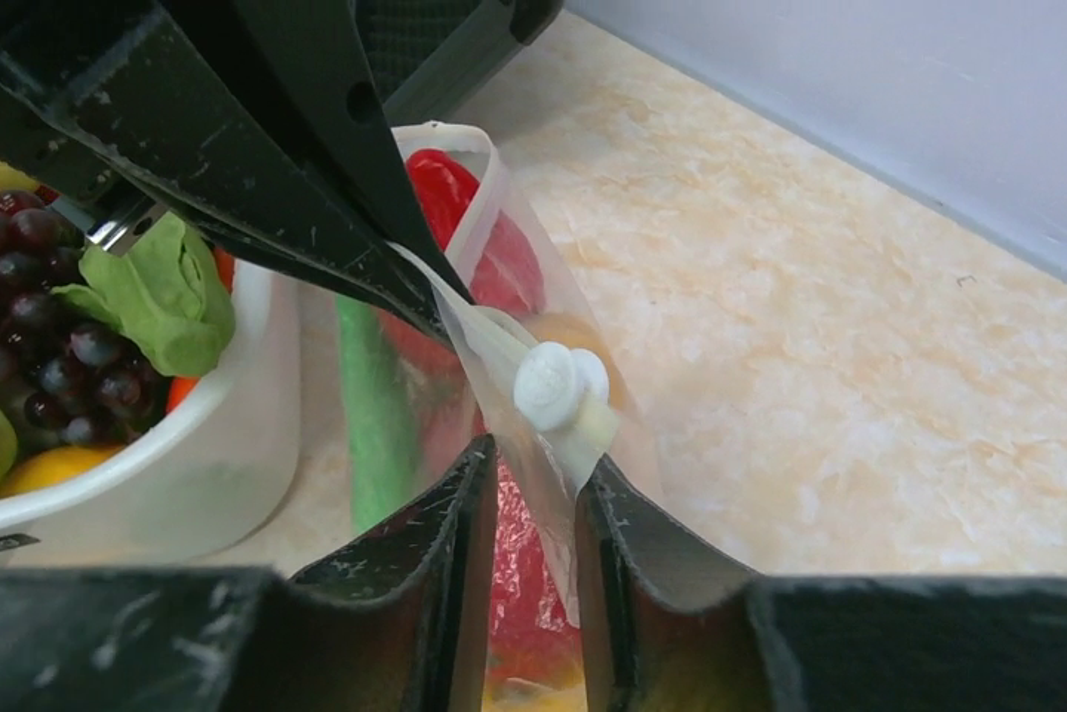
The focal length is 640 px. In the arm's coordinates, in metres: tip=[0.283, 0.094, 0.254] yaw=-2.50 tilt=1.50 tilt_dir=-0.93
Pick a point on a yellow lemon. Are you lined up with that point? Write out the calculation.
Yellow lemon: pixel (60, 463)
Where the gripper would land if it went straight down: (540, 575)
Gap right in the image ≈ -0.257 m
Gap up in the image ≈ 0.084 m
Image right, in the arm's axes = (cos(yaw), sin(yaw)) = (cos(-2.50), sin(-2.50)) = (-0.801, -0.598)
Image up, in the arm's axes = (-sin(yaw), cos(yaw)) = (0.598, -0.801)
Move = gap right · image right + gap up · image up = -0.257 · (-0.801, -0.598) + 0.084 · (0.598, -0.801) = (0.256, 0.086) m
Target = tip + move = (0.283, 0.094) + (0.256, 0.086) = (0.539, 0.180) m
Distance to move = √(0.256² + 0.086²) = 0.270 m
Lined up (within 0.02 m)? 0.270 ≥ 0.02, so no
